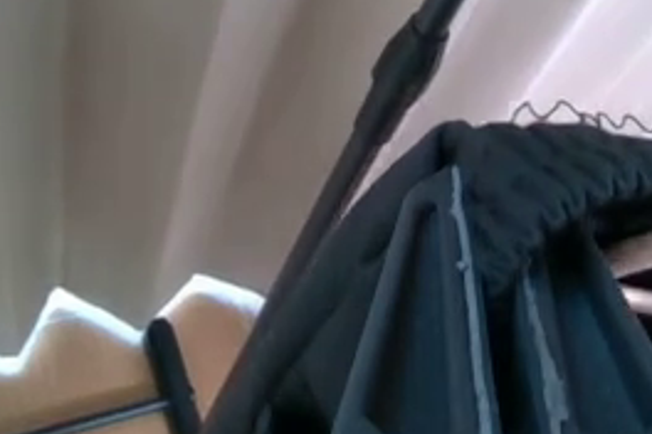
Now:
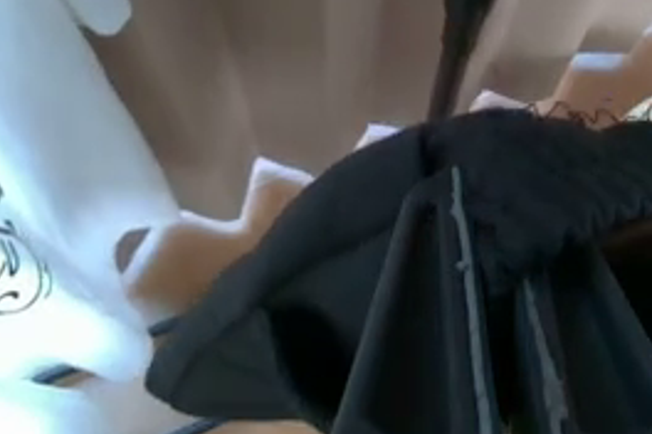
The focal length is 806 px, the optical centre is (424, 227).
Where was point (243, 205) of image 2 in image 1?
[26, 343]
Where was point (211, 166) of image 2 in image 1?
[2, 283]
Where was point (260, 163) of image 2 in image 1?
[58, 296]
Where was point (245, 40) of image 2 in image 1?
[86, 137]
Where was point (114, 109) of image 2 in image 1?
out of view
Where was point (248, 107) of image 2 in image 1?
[64, 230]
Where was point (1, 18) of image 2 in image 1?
out of view
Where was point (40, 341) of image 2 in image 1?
out of view
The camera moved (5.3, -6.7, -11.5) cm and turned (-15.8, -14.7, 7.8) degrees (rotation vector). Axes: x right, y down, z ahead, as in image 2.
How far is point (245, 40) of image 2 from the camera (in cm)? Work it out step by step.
Same point in image 1: (86, 137)
Lens distortion: small
With the camera's turn undone = (86, 137) rotated by (15.8, 14.7, -7.8) degrees = (274, -52)
Shift in y = -52 - 40 = -92 px
Pixels from centre = -52 - 227 = -279 px
Depth = (focal length · move down - pixels from centre · move ahead) / shift = (806 · (-6.7) - (-279) · (-11.5)) / (-92) = (-5400.2 - 3208.5) / (-92) = -8608.7 / (-92) = 93.6 cm
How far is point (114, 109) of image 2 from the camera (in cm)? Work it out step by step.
Same point in image 1: out of view, so can't triangulate
Estimated depth ≈ 73.9 cm
